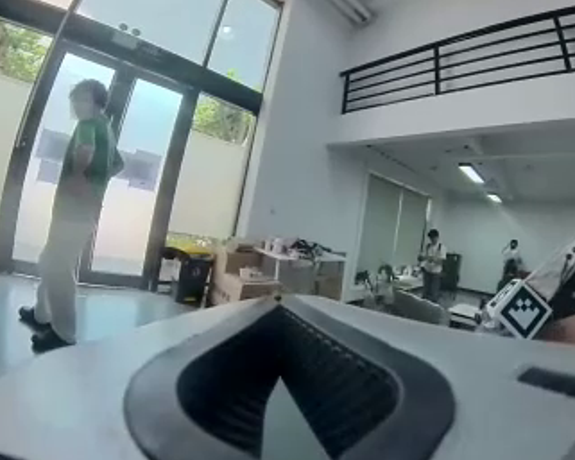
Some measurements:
Taking 2 m as the threshold, is point (x=289, y=195) beyond it from the camera?

Yes

what is distance of point (x=330, y=97) to the camera
I need it in m. Leave out the unit.

3.95

Depth of point (x=108, y=56) from the viewer in m? Leave out the unit.

2.19

From where this photo was taken, how far away is point (x=233, y=269) in m? Leave out the unit.

2.95

Next, the distance between point (x=330, y=97) and point (x=289, y=195). I need it in m. Leave out the unit.

1.78

